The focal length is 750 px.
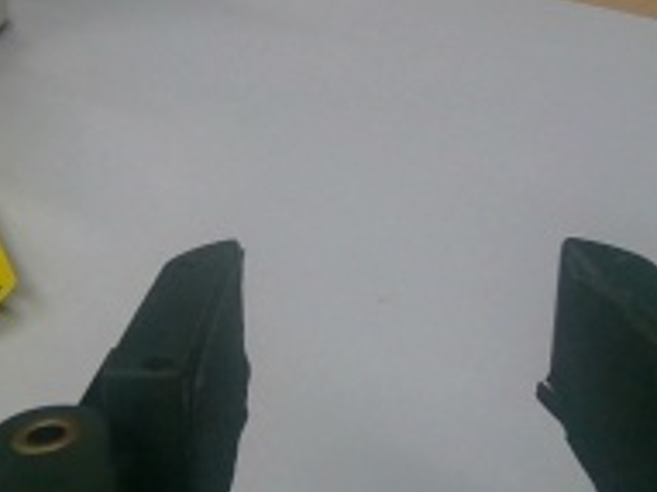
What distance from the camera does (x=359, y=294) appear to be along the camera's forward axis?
1.000 ft

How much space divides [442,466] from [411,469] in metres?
0.011

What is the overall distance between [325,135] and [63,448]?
1.041ft

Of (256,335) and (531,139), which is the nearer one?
(256,335)

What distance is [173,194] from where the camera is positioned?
1.148ft

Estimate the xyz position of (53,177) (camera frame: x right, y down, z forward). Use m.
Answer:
(-0.133, -0.033, 0.363)

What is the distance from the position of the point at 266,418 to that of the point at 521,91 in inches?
8.74

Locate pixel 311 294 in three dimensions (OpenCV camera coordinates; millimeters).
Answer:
(-7, 20, 306)

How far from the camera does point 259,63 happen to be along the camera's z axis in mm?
416

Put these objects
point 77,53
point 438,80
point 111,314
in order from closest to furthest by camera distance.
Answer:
point 111,314
point 438,80
point 77,53

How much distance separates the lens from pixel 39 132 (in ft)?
1.267

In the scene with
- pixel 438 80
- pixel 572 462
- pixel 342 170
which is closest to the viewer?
pixel 572 462

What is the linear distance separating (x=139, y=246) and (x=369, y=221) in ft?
0.335

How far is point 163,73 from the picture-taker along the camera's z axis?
1.366 ft

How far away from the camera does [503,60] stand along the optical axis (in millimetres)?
407

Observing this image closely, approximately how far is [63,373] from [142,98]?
0.171 m

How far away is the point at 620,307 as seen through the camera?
80 millimetres

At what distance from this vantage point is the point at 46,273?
0.322 m

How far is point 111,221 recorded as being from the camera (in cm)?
34.1

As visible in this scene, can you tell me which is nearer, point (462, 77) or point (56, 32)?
point (462, 77)

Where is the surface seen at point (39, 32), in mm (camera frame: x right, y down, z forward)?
(-174, -129, 452)

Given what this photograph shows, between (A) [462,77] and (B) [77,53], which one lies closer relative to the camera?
(A) [462,77]

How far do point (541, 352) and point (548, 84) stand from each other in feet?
0.558
